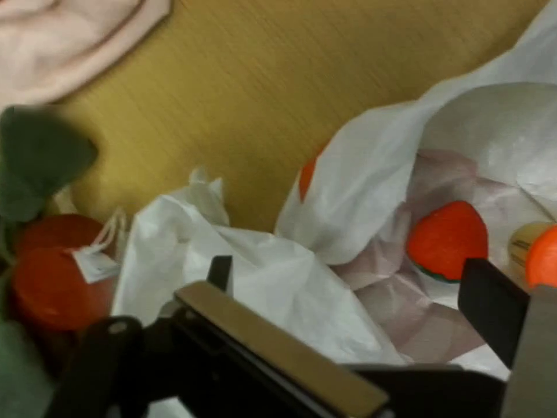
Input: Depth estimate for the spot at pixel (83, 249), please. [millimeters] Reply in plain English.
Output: The camera is separated from the spot at pixel (83, 249) by 262 millimeters.
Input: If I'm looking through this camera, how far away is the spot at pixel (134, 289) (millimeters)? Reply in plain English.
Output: Along the camera's viewing axis, the spot at pixel (134, 289) is 241 millimeters out.
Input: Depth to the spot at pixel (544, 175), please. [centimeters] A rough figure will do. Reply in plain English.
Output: The depth of the spot at pixel (544, 175) is 25 centimeters.
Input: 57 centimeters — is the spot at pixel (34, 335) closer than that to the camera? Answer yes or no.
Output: Yes
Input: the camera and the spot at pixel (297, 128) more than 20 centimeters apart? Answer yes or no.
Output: Yes
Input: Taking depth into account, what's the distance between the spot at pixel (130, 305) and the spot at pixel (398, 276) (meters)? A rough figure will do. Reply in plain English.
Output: The spot at pixel (130, 305) and the spot at pixel (398, 276) are 0.17 meters apart.
